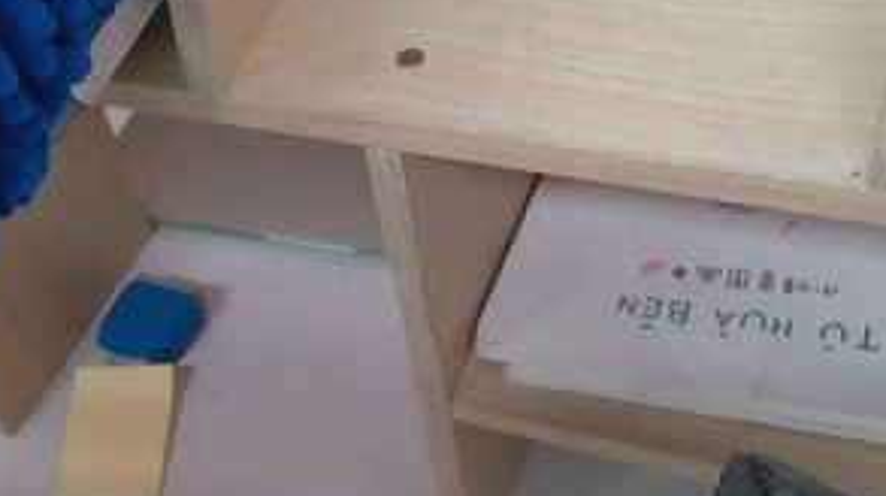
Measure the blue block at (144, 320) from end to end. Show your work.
Real span ≈ 4.6 cm
Edge pixels: (109, 311), (194, 334)
Span in pixels = √((194 - 109)² + (334 - 311)²) = 88 px
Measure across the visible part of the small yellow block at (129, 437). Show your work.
Real span ≈ 5.1 cm
Edge pixels: (68, 428), (167, 443)
Span in pixels = √((167 - 68)² + (443 - 428)²) = 100 px
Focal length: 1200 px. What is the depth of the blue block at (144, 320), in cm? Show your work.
Depth = focal length × real span / span in pixels = 1200 × 4.6 / 88 = 62.7 cm
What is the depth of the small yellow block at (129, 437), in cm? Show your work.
Depth = focal length × real span / span in pixels = 1200 × 5.1 / 100 = 61.2 cm
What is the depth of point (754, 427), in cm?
38.4
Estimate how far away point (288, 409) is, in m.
0.581
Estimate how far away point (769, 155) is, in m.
0.289
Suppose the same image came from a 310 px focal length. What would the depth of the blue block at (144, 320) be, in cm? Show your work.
Depth = focal length × real span / span in pixels = 310 × 4.6 / 88 = 16.2 cm
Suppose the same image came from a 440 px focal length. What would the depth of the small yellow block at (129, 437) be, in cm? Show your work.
Depth = focal length × real span / span in pixels = 440 × 5.1 / 100 = 22.4 cm
